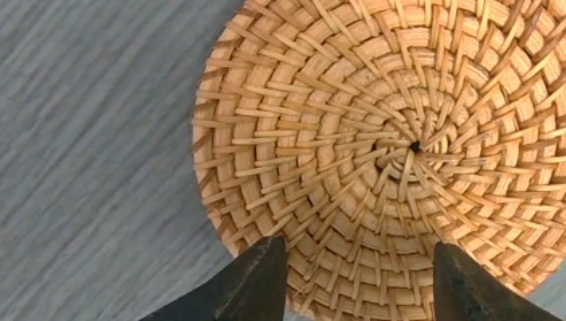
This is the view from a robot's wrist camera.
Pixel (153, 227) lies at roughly 6 in from the camera.
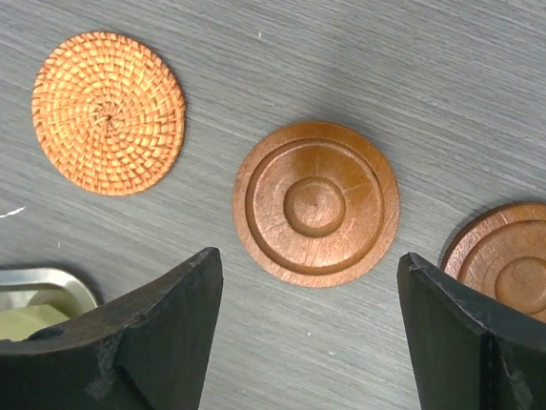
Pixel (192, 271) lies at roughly 5 in from the camera.
